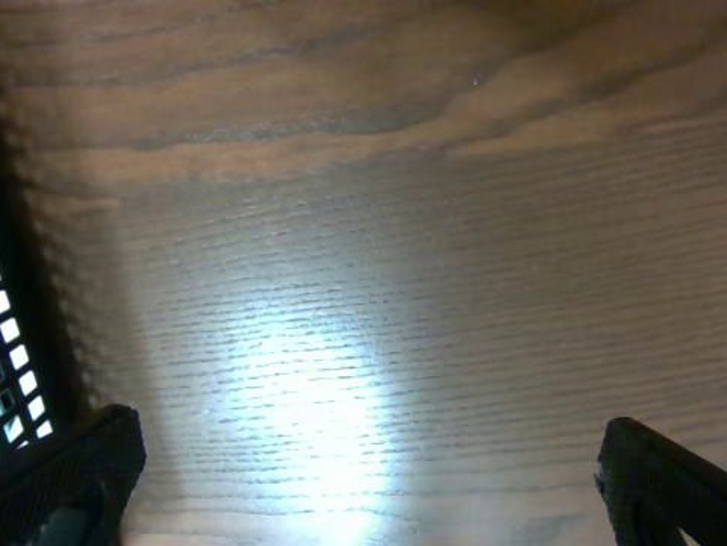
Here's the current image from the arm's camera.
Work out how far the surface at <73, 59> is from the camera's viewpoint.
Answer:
19 centimetres.
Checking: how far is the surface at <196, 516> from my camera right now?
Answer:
26 centimetres.
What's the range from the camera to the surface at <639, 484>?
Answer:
8 centimetres.
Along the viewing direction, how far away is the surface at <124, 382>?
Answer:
23 centimetres.
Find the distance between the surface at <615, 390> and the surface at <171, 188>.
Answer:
21 centimetres.
